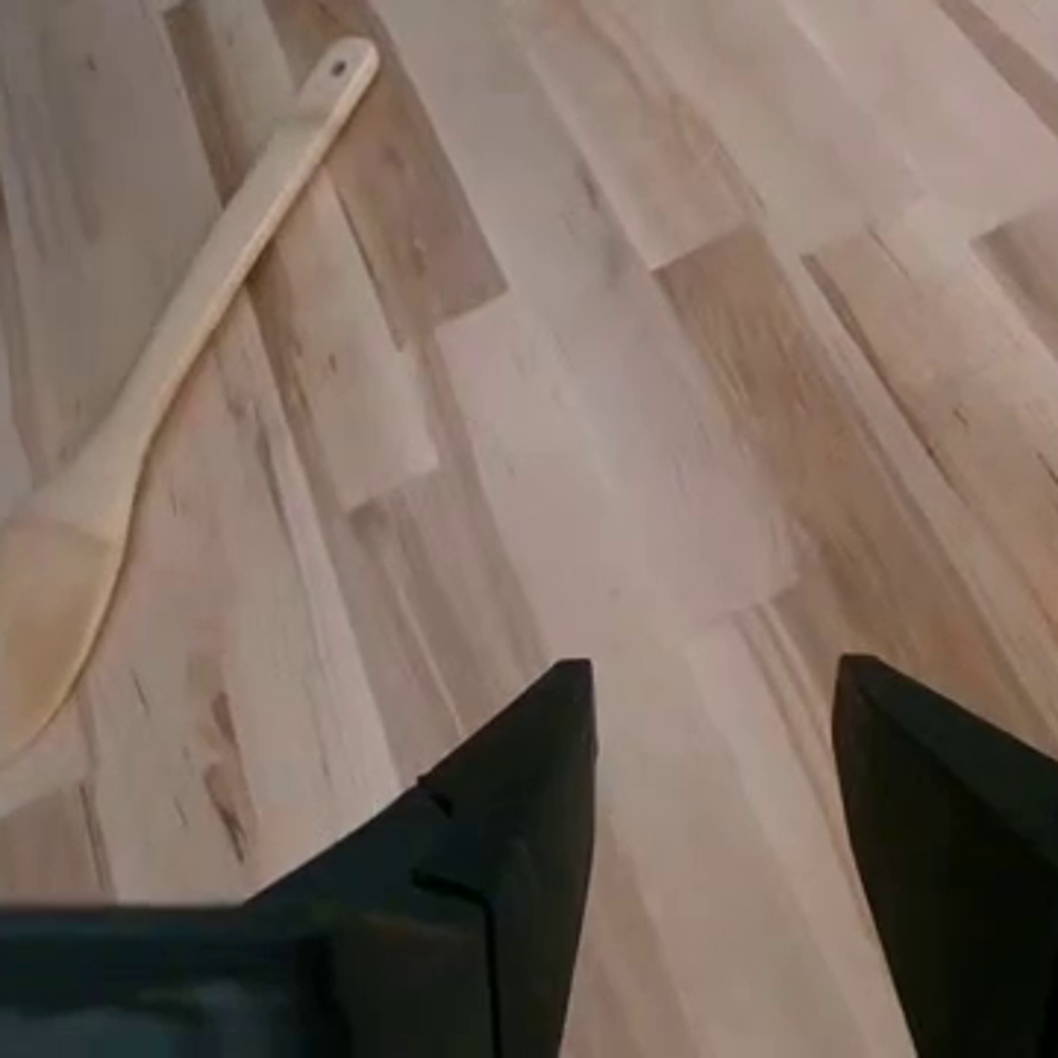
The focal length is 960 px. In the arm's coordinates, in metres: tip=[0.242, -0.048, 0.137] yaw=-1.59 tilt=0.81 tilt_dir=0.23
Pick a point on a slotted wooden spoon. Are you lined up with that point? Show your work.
Slotted wooden spoon: pixel (16, 627)
Going straight down, the gripper lands at: (828, 829)
Offset right in the image ≈ -0.254 m
Offset up in the image ≈ 0.065 m
Image right, in the arm's axes = (cos(yaw), sin(yaw)) = (cos(-1.59), sin(-1.59)) = (-0.019, -1.000)
Image up, in the arm's axes = (-sin(yaw), cos(yaw)) = (1.000, -0.019)
Move = offset right × image right + offset up × image up = -0.254 × (-0.019, -1.000) + 0.065 × (1.000, -0.019) = (0.070, 0.253) m
Goal = tip + move = (0.242, -0.048) + (0.070, 0.253) = (0.312, 0.205) m
Length of the move = √(0.070² + 0.253²) = 0.263 m
Lined up (within 0.02 m)? 0.263 ≥ 0.02, so no
